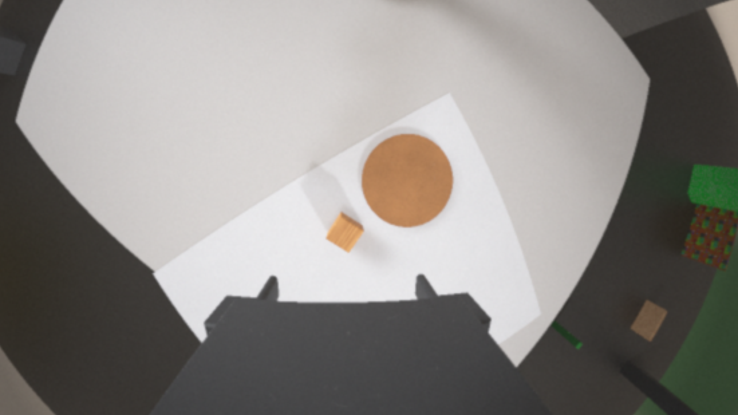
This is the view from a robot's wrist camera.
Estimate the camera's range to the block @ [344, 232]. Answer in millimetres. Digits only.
282

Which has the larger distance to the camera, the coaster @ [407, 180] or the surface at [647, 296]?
surface at [647, 296]

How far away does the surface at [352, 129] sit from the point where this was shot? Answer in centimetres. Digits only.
29.4

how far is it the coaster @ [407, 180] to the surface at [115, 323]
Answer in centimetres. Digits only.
182.2

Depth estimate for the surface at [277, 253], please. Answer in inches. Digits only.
12.2

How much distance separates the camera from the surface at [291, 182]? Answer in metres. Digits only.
0.298

